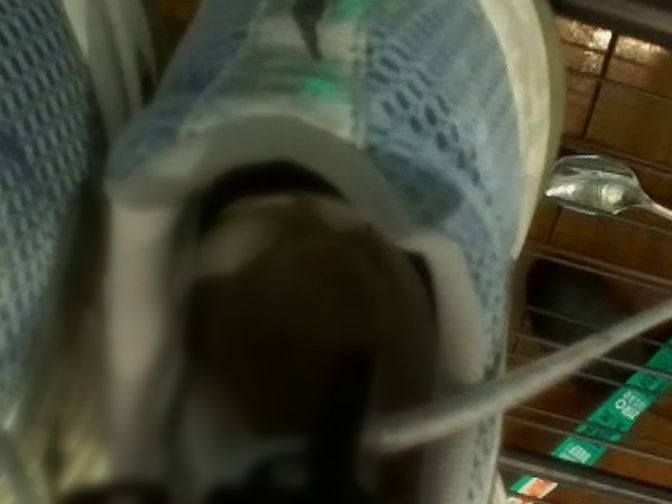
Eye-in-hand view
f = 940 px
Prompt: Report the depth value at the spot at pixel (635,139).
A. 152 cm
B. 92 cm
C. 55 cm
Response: C.

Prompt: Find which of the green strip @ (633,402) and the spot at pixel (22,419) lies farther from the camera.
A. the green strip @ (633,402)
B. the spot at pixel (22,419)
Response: A.

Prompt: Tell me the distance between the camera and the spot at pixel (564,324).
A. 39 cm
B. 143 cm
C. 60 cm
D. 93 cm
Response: C.

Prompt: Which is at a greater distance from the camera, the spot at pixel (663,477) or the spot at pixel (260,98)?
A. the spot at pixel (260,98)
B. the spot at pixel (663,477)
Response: B.

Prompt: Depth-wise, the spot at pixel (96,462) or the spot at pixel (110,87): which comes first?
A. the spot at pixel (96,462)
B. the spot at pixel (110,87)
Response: B.

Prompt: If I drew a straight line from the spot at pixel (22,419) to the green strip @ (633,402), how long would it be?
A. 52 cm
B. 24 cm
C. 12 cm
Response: A.

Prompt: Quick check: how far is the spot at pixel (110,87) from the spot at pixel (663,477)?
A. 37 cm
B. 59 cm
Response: B.

